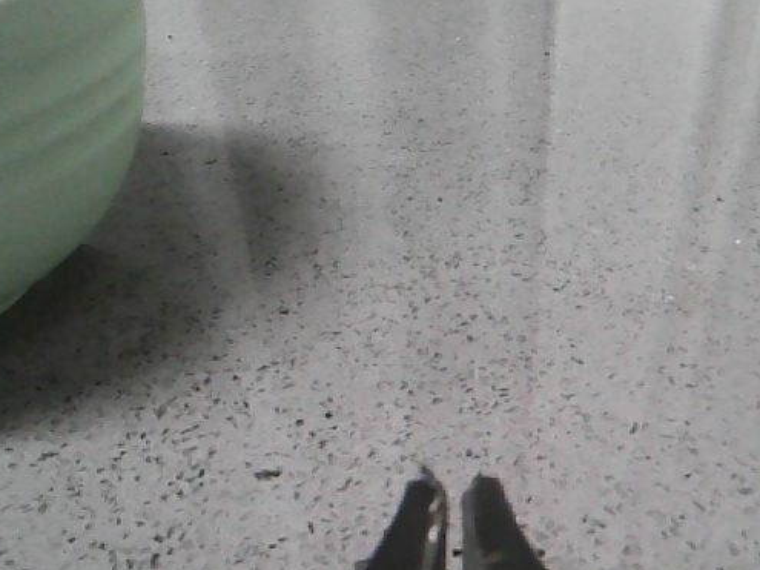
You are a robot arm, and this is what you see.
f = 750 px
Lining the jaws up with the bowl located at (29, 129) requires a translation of 9.3 centimeters left and 5.3 centimeters up.
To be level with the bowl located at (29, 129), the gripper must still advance 7.7 centimeters.
